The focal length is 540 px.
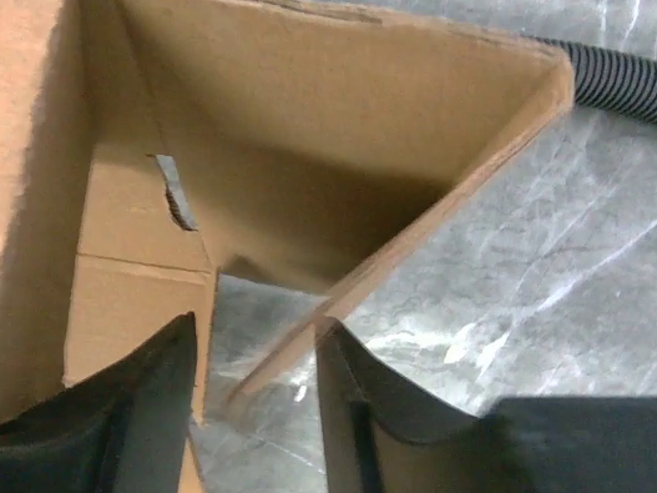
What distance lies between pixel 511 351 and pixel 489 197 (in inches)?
2.89

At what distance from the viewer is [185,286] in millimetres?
248

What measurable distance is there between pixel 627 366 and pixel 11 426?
0.27 m

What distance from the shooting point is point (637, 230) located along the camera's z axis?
26.7 centimetres

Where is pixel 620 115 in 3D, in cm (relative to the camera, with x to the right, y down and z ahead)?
(13.5, -6.1, 26.7)

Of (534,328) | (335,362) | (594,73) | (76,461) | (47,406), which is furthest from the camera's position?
(534,328)

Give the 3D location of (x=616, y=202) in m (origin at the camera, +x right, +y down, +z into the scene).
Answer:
(0.134, -0.020, 0.267)

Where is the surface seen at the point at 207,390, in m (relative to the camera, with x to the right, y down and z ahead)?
(-0.059, 0.069, 0.254)

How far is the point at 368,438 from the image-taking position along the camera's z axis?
0.208 feet

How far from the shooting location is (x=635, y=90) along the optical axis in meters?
0.24

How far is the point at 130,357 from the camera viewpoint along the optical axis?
0.334 feet

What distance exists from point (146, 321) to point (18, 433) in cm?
18.9

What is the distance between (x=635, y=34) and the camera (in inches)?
10.50

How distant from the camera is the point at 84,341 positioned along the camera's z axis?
0.24 m

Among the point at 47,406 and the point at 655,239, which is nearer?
the point at 47,406

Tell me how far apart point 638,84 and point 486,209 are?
0.08 meters

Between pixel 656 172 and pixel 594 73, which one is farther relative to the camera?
pixel 656 172

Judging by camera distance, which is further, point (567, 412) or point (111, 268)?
point (111, 268)

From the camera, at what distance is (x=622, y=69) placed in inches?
9.54

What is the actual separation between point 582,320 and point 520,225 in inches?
2.12

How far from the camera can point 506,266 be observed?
0.864 ft

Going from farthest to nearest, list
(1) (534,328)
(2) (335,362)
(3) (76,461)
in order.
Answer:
(1) (534,328), (2) (335,362), (3) (76,461)

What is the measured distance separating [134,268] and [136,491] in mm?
177
